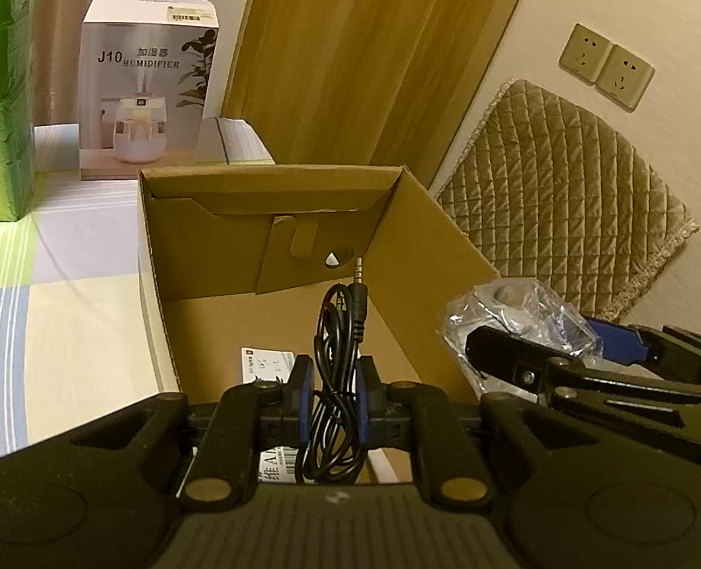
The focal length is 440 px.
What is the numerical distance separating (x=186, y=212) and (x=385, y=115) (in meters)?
0.548

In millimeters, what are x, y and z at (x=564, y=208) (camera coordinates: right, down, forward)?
(344, -119, 633)

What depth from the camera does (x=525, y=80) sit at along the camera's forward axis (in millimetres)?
675

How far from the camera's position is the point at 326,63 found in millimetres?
595

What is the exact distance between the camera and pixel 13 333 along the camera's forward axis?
262mm

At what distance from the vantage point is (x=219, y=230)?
0.305 m

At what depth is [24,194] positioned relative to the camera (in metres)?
0.331

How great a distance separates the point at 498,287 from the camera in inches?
7.28

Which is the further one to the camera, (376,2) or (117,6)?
(376,2)

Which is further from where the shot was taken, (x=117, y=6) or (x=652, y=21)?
(x=652, y=21)

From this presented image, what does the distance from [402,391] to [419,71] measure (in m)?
0.717

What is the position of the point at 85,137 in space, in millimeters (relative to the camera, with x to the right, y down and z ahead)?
(-269, -147, 367)

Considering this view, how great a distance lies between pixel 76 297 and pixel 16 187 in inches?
5.25

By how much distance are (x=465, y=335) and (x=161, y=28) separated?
0.363 meters

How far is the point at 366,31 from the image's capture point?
22.96 inches

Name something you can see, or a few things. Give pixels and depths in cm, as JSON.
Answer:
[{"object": "white cardboard humidifier box", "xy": [146, 92], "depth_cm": 36.0}, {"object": "counter", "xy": [24, 308], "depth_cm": 27.9}]

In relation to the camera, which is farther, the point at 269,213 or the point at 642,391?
the point at 269,213

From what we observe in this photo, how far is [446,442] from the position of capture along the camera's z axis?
7.7cm
